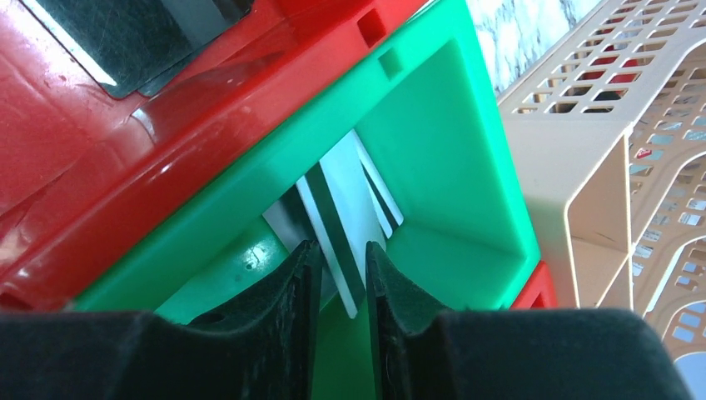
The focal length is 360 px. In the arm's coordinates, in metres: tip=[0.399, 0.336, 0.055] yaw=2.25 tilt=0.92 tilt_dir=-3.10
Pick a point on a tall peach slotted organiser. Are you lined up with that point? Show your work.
Tall peach slotted organiser: pixel (604, 114)
Going straight down, the gripper lands at: (311, 235)
Error right in the picture ≈ 0.135 m
Error up in the picture ≈ 0.056 m
Picture right, in the arm's axes = (cos(yaw), sin(yaw)) = (cos(2.25), sin(2.25)) = (-0.628, 0.778)
Picture up, in the arm's axes = (-sin(yaw), cos(yaw)) = (-0.778, -0.628)
Move = error right × picture right + error up × picture up = 0.135 × (-0.628, 0.778) + 0.056 × (-0.778, -0.628) = (-0.128, 0.070) m
Target = tip + move = (0.399, 0.336) + (-0.128, 0.070) = (0.271, 0.406) m
Distance to move = √((-0.128)² + 0.070²) = 0.146 m
Lined up (within 0.02 m)? 0.146 ≥ 0.02, so no
